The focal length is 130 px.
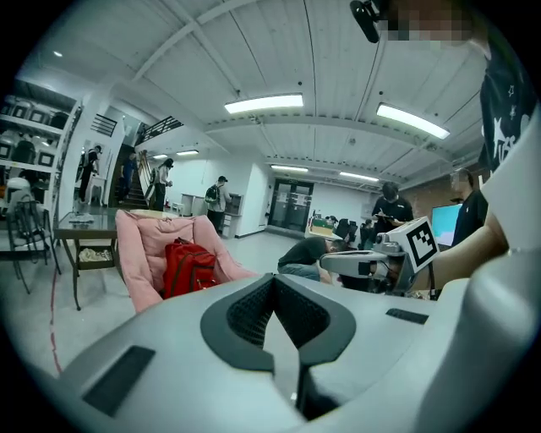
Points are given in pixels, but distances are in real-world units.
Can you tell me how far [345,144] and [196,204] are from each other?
15.106 ft

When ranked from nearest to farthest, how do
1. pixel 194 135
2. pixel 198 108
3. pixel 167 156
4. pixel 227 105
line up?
pixel 227 105
pixel 198 108
pixel 194 135
pixel 167 156

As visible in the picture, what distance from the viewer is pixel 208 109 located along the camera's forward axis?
215.6cm

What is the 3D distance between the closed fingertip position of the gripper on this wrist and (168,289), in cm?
63.1

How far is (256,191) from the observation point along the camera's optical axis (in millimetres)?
4204

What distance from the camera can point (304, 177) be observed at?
4723mm

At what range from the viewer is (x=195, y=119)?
2.42m

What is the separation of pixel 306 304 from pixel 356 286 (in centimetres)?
18.7

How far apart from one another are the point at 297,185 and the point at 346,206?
2061mm

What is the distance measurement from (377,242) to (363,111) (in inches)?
101.91

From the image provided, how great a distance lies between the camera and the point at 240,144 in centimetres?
363.4

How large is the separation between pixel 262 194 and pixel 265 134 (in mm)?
2177

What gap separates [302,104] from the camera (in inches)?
55.00

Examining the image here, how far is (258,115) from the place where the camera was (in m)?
2.28

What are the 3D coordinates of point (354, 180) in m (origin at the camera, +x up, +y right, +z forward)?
(1.222, 2.956, 4.026)

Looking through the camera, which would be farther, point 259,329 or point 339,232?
point 339,232

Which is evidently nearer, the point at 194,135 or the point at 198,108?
the point at 198,108

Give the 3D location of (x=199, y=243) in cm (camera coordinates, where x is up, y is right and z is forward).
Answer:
(-20.5, -50.8, 81.6)

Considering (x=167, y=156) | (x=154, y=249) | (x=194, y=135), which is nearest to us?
(x=154, y=249)

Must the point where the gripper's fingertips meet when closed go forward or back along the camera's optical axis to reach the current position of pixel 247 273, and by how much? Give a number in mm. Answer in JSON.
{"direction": "forward", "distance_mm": 654}

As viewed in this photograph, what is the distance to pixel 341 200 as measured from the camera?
4520mm

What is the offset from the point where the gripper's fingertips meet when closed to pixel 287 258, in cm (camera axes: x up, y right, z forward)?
(-47.7, 18.8, 138.9)

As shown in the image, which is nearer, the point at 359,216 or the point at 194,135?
the point at 194,135

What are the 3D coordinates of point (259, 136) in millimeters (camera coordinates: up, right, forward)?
(2083, -312, 3091)

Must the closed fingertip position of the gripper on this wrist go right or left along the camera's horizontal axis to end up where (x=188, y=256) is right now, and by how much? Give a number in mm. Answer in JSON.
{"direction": "left", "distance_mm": 397}

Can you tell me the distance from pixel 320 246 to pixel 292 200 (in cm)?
368.3

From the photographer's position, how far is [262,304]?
8.6 cm
